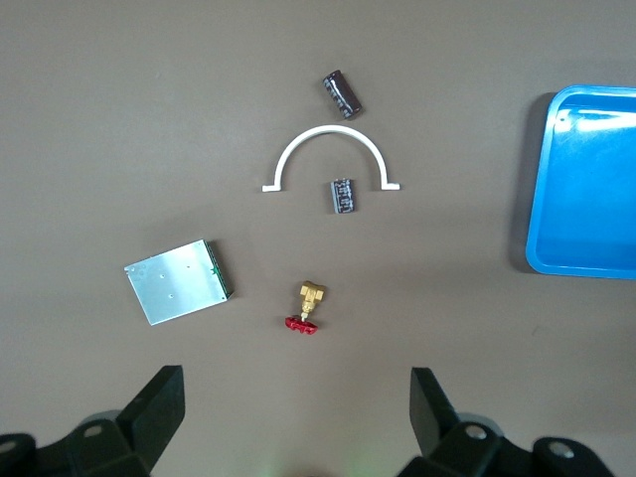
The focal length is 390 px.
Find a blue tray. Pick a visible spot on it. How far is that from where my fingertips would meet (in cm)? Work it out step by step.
Where the fingertips would meet: pixel (297, 388), depth: about 16.4 cm
Blue tray: pixel (581, 236), depth: about 58.2 cm
Ahead = object depth - fingertip depth = 58.2 - 16.4 = 41.8 cm
Right of the fingertips: about 40.7 cm
Down from the fingertips: about -7.3 cm
Straight-line distance = sqrt(ahead^2 + right^2 + down^2) = sqrt(41.8^2 + 40.7^2 + (-7.3)^2) = 58.8 cm
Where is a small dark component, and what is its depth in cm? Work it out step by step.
Location: (336, 84)
Edge pixels: (330, 75), (355, 114)
Size in pixels = sqrt((355 - 330)^2 + (114 - 75)^2) = 46 px
Real size: about 6.3 cm
Depth = focal length * real size / size in pixels = 390 * 6.3 / 46 = 53.4 cm
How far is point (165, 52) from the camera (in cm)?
55.0
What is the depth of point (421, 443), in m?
0.131
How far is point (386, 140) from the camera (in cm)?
56.5
